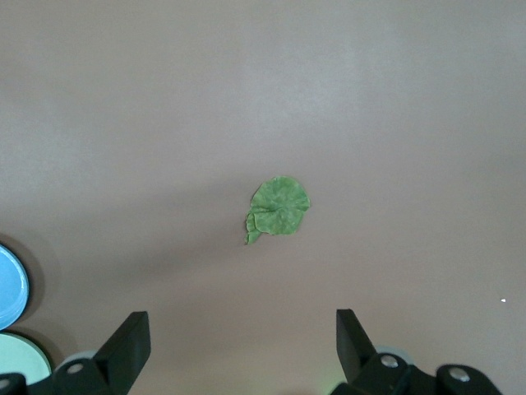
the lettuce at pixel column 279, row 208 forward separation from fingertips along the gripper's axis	0.44 m
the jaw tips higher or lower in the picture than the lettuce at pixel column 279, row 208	Lower
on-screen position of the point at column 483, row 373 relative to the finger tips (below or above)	Below
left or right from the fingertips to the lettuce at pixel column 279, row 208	Right
